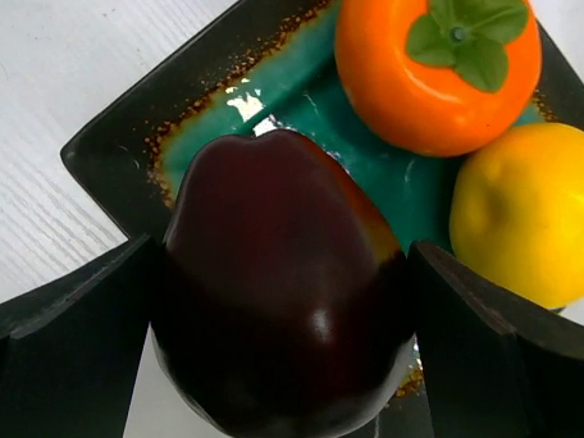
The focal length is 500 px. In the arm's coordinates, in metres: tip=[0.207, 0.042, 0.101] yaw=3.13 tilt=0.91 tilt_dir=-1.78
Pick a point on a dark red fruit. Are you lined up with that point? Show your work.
Dark red fruit: at (283, 328)
Spot straight below the gripper: (283, 249)
Gap right in the image ≈ -0.007 m
Gap up in the image ≈ -0.014 m
Image right, in the arm's axes = (cos(yaw), sin(yaw)) = (cos(3.13), sin(3.13)) = (-1.000, 0.012)
Image up, in the arm's axes = (-sin(yaw), cos(yaw)) = (-0.012, -1.000)
Move = gap right * image right + gap up * image up = -0.007 * (-1.000, 0.012) + (-0.014) * (-0.012, -1.000) = (0.007, 0.014) m
Goal = tip + move = (0.207, 0.042) + (0.007, 0.014) = (0.214, 0.056) m
Length of the move = sqrt(0.007^2 + 0.014^2) = 0.016 m
Lined up (within 0.02 m)? 0.016 < 0.02, so yes
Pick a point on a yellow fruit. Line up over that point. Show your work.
Yellow fruit: at (542, 219)
Spot straight below the gripper: (283, 249)
Gap right in the image ≈ 0.102 m
Gap up in the image ≈ 0.007 m
Image right, in the arm's axes = (cos(yaw), sin(yaw)) = (cos(3.13), sin(3.13)) = (-1.000, 0.012)
Image up, in the arm's axes = (-sin(yaw), cos(yaw)) = (-0.012, -1.000)
Move = gap right * image right + gap up * image up = 0.102 * (-1.000, 0.012) + 0.007 * (-0.012, -1.000) = (-0.102, -0.006) m
Goal = tip + move = (0.207, 0.042) + (-0.102, -0.006) = (0.105, 0.036) m
Length of the move = sqrt((-0.102)^2 + (-0.006)^2) = 0.102 m
Lined up before moving (within 0.02 m)? 0.102 >= 0.02, so no
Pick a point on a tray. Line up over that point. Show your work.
Tray: at (258, 72)
Spot straight below the gripper: (283, 249)
Gap right in the image ≈ 0.003 m
Gap up in the image ≈ 0.069 m
Image right, in the arm's axes = (cos(yaw), sin(yaw)) = (cos(3.13), sin(3.13)) = (-1.000, 0.012)
Image up, in the arm's axes = (-sin(yaw), cos(yaw)) = (-0.012, -1.000)
Move = gap right * image right + gap up * image up = 0.003 * (-1.000, 0.012) + 0.069 * (-0.012, -1.000) = (-0.004, -0.069) m
Goal = tip + move = (0.207, 0.042) + (-0.004, -0.069) = (0.203, -0.027) m
Length of the move = sqrt((-0.004)^2 + (-0.069)^2) = 0.069 m
Lined up before moving (within 0.02 m)? 0.069 >= 0.02, so no
